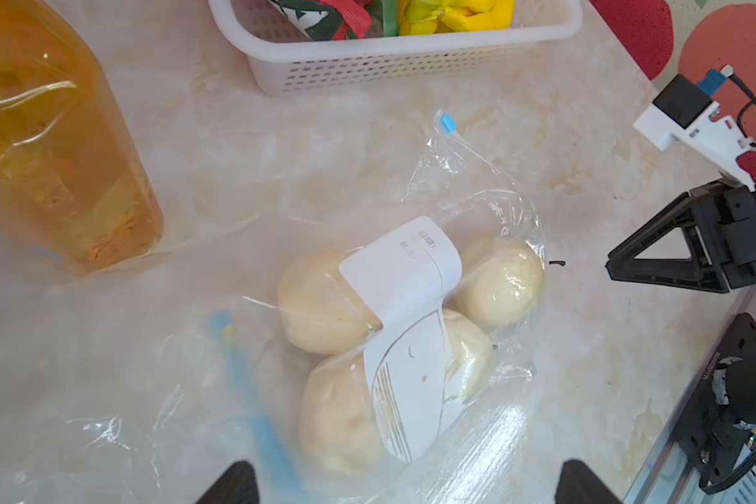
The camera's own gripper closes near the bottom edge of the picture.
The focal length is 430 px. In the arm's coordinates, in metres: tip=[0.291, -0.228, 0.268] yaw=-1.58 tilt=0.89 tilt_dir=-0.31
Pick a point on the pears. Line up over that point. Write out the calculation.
Pears: pixel (317, 300)
Spot straight below the gripper: (300, 436)
Gap right in the image ~ 0.002 m
Gap up in the image ~ 0.082 m
Image right, in the arm's axes = (cos(yaw), sin(yaw)) = (cos(-1.58), sin(-1.58)) = (-0.009, -1.000)
Image up, in the arm's axes = (-sin(yaw), cos(yaw)) = (1.000, -0.009)
Move = gap right * image right + gap up * image up = 0.002 * (-0.009, -1.000) + 0.082 * (1.000, -0.009) = (0.082, -0.003) m
New position = tip + move = (0.291, -0.228) + (0.082, -0.003) = (0.373, -0.231) m
Length of the move = sqrt(0.082**2 + (-0.003)**2) = 0.082 m
Already lined up (within 0.02 m)? 0.082 >= 0.02, so no
